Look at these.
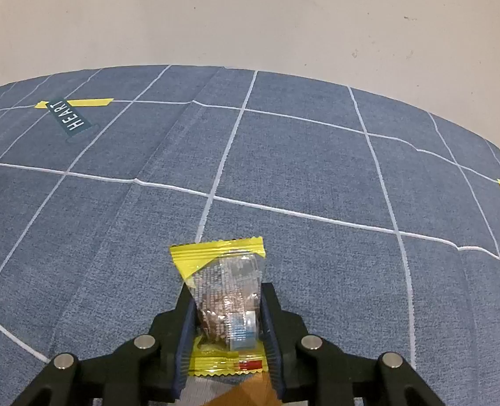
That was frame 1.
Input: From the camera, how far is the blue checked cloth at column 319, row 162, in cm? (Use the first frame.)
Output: 20.9 cm
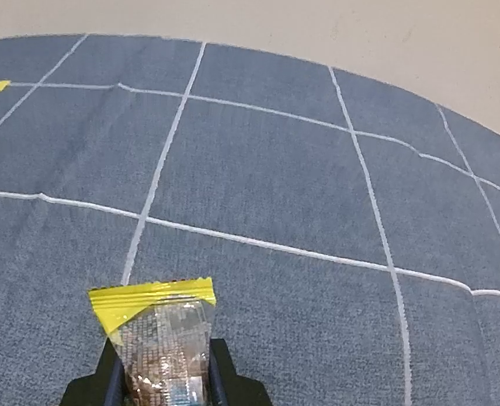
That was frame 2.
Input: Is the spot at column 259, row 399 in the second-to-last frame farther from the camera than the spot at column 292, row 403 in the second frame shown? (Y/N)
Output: N
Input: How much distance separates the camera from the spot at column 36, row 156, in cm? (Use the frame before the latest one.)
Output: 19.7 cm
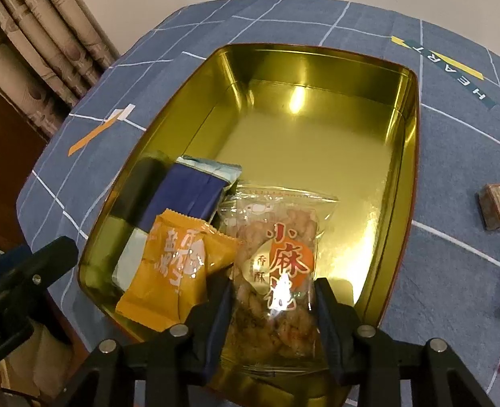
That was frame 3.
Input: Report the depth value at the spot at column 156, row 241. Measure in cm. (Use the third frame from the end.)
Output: 14.6 cm
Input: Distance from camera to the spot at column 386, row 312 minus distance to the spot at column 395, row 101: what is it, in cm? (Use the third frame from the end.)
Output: -19.9 cm
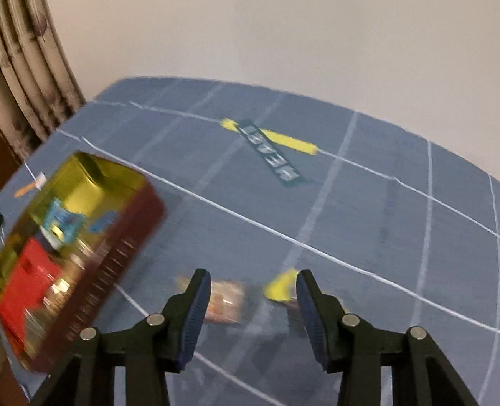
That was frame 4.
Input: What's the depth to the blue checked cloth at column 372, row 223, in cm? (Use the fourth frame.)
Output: 21.0 cm
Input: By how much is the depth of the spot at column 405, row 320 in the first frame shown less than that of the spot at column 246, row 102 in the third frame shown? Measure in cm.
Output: 10.1 cm
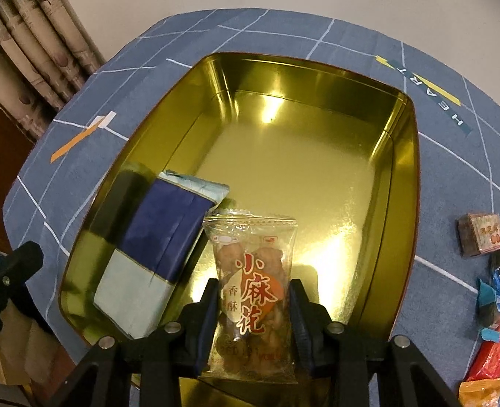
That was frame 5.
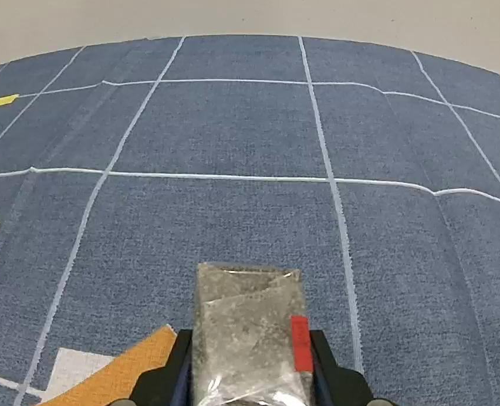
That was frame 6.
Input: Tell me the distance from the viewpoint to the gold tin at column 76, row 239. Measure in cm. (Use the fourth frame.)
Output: 23.2 cm
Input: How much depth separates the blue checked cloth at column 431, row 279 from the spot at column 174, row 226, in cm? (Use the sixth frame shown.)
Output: 2.4 cm
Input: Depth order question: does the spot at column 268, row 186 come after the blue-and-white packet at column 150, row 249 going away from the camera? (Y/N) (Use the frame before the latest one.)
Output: Y
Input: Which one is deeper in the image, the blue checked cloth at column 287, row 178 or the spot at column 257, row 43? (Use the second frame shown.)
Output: the spot at column 257, row 43
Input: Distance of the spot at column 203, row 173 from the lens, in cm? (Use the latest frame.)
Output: 19.7 cm
